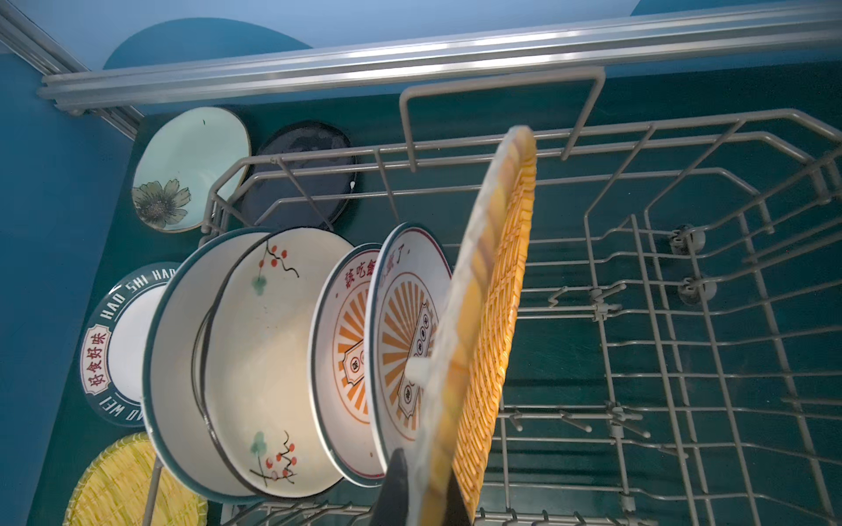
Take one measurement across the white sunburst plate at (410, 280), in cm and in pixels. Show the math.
Actual span ≈ 14.8 cm
Edge pixels: (375, 447), (422, 226)
Apparent span = sqrt((422 - 375)^2 + (447 - 226)^2) = 226 px
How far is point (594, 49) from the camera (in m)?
0.344
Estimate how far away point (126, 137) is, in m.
0.505
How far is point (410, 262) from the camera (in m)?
0.229
